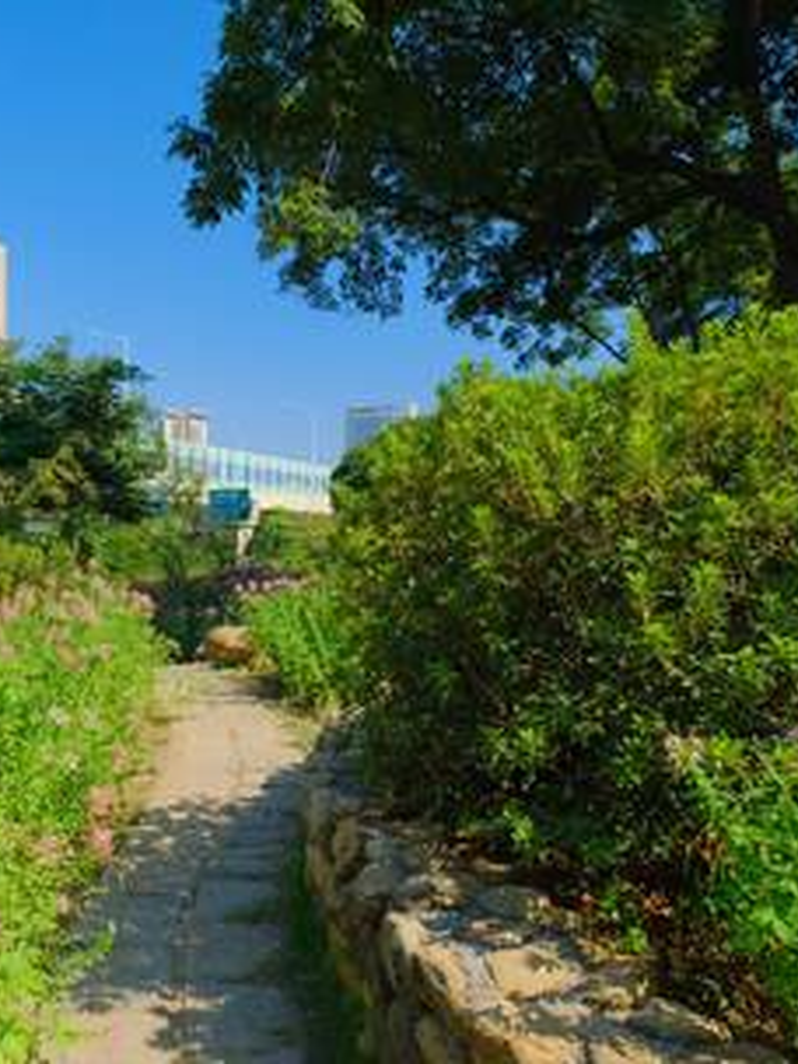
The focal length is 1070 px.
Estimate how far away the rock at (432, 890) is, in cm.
331.2
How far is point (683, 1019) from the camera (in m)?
2.467
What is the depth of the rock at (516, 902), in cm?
315.6
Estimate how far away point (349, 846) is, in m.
4.055
